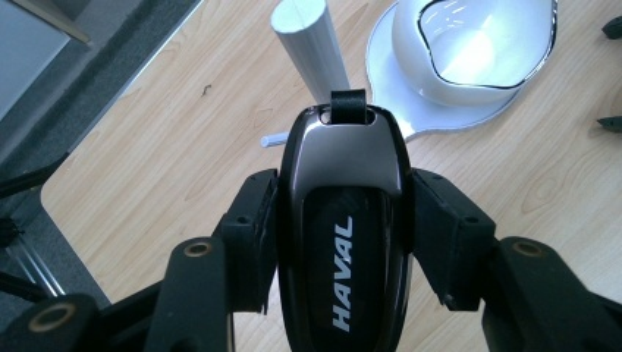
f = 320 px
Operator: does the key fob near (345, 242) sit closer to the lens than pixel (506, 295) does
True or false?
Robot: false
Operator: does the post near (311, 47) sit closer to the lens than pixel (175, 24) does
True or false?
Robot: true
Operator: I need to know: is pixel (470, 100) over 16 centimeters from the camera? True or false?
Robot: true
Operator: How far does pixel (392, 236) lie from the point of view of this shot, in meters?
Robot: 0.093 meters
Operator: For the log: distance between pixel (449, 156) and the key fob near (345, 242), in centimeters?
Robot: 28.0 centimeters
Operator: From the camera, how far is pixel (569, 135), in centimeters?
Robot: 31.3 centimeters
